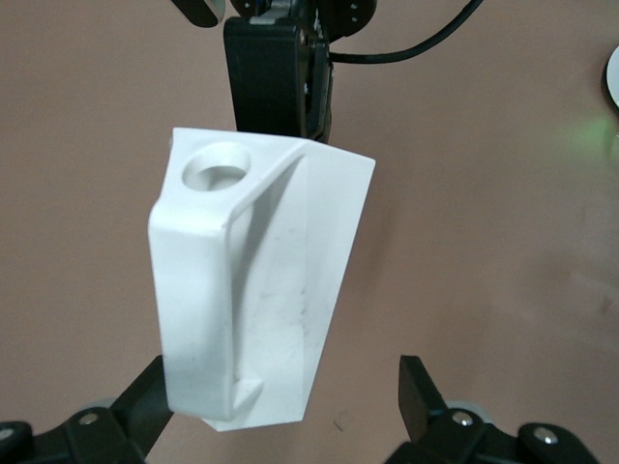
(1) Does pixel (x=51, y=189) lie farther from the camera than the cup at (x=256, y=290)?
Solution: Yes.
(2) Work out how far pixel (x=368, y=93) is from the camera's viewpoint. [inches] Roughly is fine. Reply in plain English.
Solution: The camera is 22 inches from pixel (x=368, y=93).
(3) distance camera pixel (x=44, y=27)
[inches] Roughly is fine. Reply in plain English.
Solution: 20 inches, roughly.
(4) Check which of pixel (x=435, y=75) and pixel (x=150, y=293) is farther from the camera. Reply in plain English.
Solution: That would be pixel (x=435, y=75).
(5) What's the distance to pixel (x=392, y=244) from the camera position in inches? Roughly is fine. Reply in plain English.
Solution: Pixel (x=392, y=244) sits about 21 inches away.
